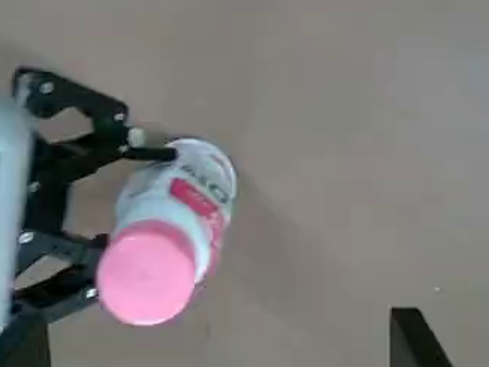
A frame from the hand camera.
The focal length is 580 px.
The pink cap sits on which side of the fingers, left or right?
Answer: Left
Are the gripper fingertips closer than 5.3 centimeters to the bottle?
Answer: No
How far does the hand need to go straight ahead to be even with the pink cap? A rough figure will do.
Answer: 7 centimeters
